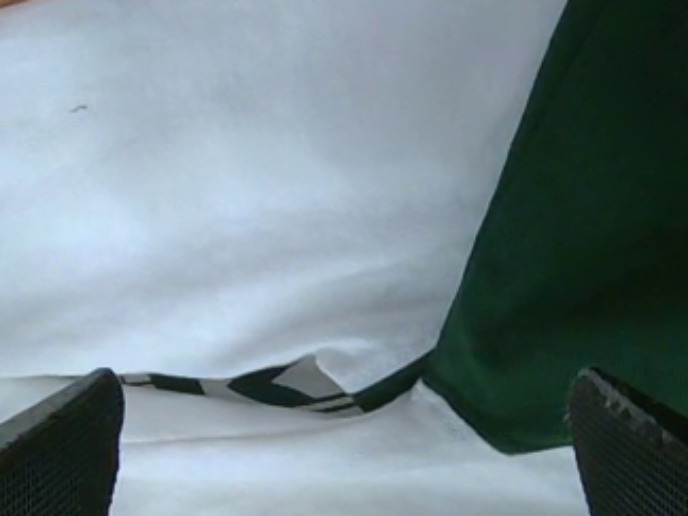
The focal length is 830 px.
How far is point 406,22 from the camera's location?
0.184 metres

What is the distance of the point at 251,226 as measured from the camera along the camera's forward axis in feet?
0.701

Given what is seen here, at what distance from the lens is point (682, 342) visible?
17.2 cm

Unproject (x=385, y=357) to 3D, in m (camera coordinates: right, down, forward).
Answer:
(0.010, 0.025, 0.206)

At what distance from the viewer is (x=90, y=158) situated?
0.708 feet

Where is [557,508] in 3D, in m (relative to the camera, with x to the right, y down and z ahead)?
(0.056, 0.066, 0.214)

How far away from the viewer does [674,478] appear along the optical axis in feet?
0.338

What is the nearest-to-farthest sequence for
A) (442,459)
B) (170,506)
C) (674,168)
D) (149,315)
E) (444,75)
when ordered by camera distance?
1. (674,168)
2. (444,75)
3. (442,459)
4. (149,315)
5. (170,506)

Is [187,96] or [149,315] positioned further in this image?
[149,315]

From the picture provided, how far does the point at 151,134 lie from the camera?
0.683 feet

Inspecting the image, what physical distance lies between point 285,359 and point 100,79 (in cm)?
8.7

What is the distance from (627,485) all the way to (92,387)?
0.085 metres

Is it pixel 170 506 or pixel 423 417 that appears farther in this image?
pixel 170 506

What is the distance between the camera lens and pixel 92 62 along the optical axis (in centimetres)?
20.5

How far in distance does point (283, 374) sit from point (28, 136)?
3.73 inches

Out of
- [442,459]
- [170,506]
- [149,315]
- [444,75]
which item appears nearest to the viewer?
[444,75]

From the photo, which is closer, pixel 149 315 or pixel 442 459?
pixel 442 459

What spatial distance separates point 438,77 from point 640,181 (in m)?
0.051

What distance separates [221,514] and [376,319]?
0.098 meters

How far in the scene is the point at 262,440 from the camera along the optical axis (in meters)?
0.230

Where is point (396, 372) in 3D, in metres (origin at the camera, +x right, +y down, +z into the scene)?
(0.013, 0.029, 0.205)

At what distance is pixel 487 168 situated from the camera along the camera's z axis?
0.630 ft

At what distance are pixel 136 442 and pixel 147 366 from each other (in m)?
0.028
